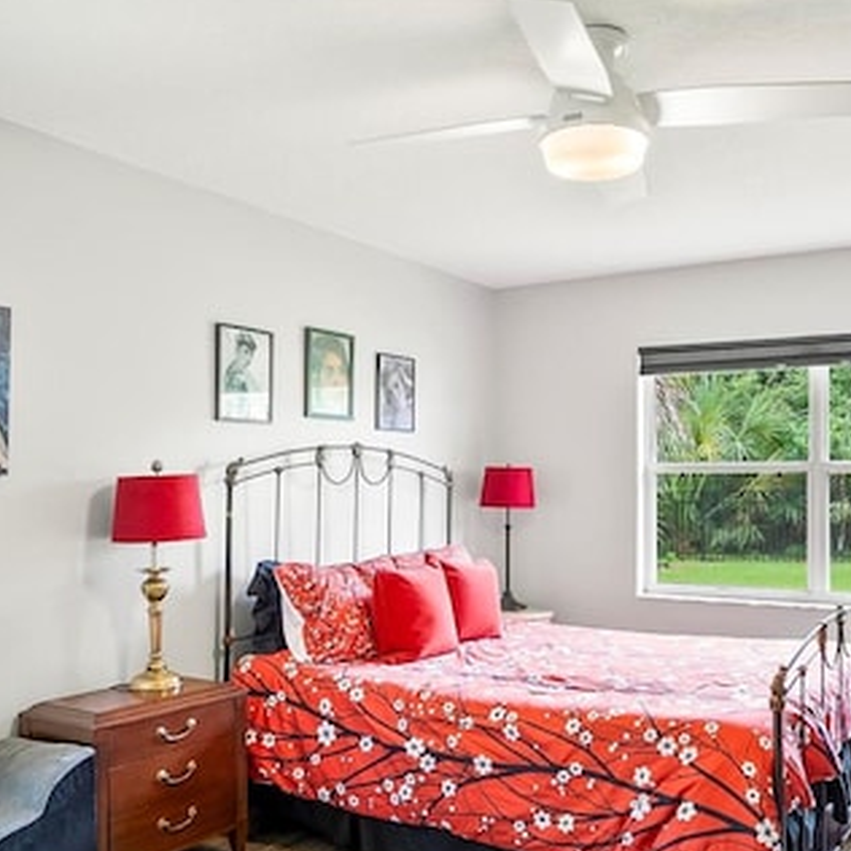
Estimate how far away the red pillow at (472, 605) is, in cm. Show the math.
Opposite edges: (464, 558), (478, 640)
True span ≈ 39.4 cm
Apparent span = √((478 − 464)² + (640 − 558)²) = 83 px
Focal length ≈ 930 px
Distance = focal length × true span / apparent span = 930 × 39.4 / 83 = 441.5 cm
